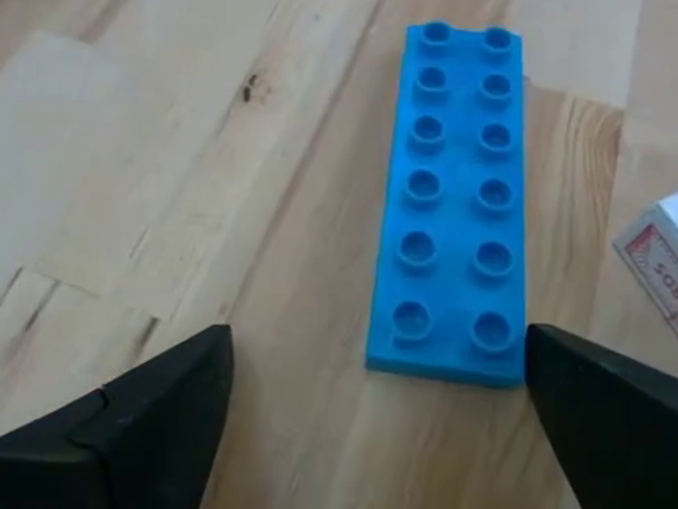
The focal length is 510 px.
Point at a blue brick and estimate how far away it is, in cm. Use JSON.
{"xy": [447, 323], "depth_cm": 10.6}
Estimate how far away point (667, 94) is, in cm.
14.2
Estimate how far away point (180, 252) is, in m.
0.12
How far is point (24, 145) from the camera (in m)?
0.14
